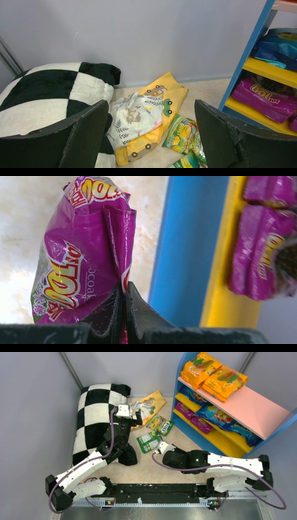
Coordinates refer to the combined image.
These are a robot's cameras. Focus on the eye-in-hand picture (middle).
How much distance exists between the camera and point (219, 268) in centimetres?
32.4

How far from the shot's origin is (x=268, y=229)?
293mm

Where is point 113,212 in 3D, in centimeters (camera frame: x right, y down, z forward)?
(-2.1, -2.8, 12.0)

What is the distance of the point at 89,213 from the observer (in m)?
0.122

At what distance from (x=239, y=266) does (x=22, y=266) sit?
31.0 cm

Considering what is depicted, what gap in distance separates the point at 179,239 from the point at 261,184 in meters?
0.191

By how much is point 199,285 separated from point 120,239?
443 millimetres

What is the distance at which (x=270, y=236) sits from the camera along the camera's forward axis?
0.300 metres

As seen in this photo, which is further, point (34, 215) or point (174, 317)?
point (174, 317)

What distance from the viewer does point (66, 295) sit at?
130mm

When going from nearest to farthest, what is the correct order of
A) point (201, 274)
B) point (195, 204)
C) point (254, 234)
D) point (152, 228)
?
point (254, 234), point (152, 228), point (195, 204), point (201, 274)

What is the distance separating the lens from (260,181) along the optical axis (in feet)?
0.967

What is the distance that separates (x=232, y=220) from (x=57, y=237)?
0.895ft

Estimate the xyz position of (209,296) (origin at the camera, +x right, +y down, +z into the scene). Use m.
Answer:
(0.096, 0.057, 0.332)

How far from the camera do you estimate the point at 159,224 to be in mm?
421

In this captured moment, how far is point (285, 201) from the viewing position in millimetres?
286
